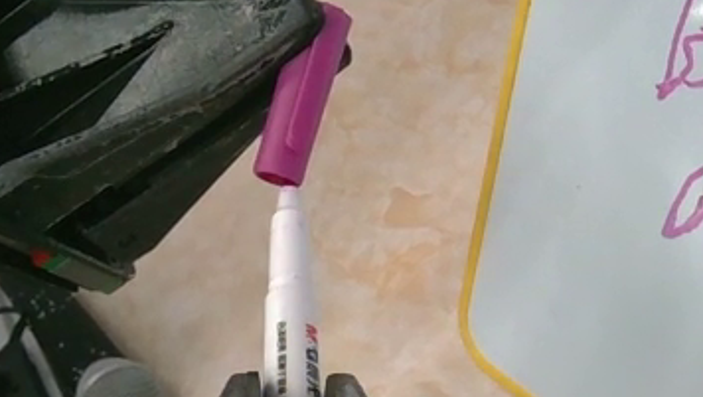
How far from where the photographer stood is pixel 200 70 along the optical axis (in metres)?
0.19

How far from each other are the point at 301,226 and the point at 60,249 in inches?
2.77

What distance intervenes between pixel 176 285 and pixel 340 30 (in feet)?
1.39

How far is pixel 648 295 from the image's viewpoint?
1.062ft

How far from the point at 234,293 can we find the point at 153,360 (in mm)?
70

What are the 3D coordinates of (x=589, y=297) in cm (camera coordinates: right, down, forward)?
(9.6, 4.1, 34.7)

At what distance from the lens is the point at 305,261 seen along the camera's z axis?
0.16 meters

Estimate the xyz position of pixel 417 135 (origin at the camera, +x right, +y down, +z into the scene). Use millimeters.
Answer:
(41, -39, 550)

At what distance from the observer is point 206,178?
0.690 feet

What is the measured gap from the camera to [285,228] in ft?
0.55

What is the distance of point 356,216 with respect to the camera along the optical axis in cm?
53.5

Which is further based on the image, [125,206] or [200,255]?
[200,255]

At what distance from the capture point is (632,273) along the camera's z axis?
1.077ft

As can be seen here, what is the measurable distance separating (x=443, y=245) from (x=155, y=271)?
0.22 m

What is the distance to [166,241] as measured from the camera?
2.012 ft

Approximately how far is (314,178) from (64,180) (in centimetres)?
39.2

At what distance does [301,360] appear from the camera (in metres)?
0.14

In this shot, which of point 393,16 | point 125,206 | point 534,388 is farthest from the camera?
point 393,16

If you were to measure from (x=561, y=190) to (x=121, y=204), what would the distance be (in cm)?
20.4

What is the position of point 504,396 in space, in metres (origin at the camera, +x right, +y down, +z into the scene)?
(0.075, 0.097, 0.413)

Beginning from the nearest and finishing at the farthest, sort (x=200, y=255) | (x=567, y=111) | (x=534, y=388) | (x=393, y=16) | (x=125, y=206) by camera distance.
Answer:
(x=125, y=206), (x=567, y=111), (x=534, y=388), (x=200, y=255), (x=393, y=16)

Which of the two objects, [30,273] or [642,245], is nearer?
[30,273]

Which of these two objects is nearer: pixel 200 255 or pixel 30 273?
pixel 30 273
